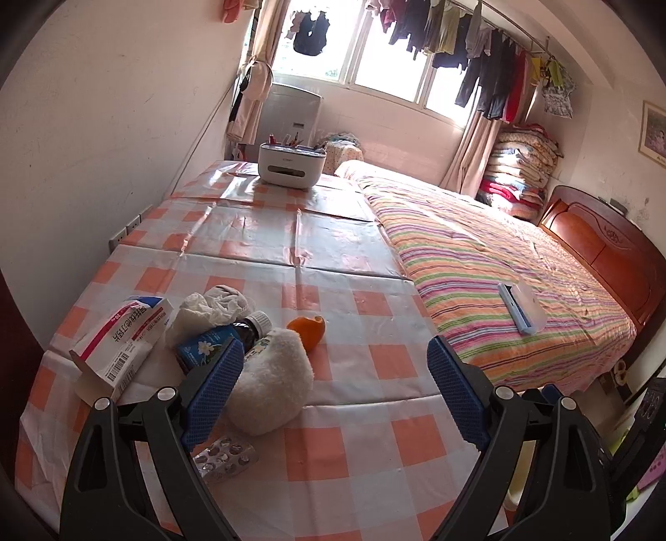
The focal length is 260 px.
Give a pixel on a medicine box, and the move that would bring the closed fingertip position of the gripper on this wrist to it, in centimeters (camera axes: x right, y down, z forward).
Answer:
(121, 341), offset (-22.0, 3.4, 6.0)

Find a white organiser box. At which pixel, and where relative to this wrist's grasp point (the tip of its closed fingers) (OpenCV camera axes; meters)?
(289, 162), offset (-0.131, -0.359, 0.560)

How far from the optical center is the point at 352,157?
2.176 metres

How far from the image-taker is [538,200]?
6.417 ft

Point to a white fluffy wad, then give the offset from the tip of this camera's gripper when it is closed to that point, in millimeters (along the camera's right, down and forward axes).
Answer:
(273, 382), offset (-49, 53, 61)

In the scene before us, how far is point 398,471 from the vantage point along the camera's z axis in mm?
191

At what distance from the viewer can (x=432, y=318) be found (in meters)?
0.405

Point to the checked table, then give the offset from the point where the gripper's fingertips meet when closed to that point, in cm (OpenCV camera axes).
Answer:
[333,232], offset (-0.2, -12.8, 44.1)

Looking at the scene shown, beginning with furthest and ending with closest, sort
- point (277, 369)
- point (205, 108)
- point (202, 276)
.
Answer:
point (205, 108) → point (202, 276) → point (277, 369)

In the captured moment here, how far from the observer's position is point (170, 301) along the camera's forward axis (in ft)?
0.968

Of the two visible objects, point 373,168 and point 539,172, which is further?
point 539,172

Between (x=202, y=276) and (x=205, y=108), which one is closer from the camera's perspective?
(x=202, y=276)

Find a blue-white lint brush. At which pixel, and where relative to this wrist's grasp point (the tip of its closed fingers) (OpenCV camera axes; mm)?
[522, 306], offset (434, 39, 343)

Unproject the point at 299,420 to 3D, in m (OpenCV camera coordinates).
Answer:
(-0.034, 0.143, 0.221)

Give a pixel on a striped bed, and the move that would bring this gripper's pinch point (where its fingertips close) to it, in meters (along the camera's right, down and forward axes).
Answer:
(499,271), offset (0.474, -0.044, 0.497)

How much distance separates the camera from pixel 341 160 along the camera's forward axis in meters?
2.111

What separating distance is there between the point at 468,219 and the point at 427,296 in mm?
732

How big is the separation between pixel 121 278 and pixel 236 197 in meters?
0.380

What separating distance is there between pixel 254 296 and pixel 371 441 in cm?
24.2

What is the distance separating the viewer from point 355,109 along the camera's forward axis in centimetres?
221.7

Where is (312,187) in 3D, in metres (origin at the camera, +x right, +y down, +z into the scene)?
(-0.070, -0.281, 0.802)

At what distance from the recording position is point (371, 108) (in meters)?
2.222

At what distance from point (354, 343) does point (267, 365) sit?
0.496 ft
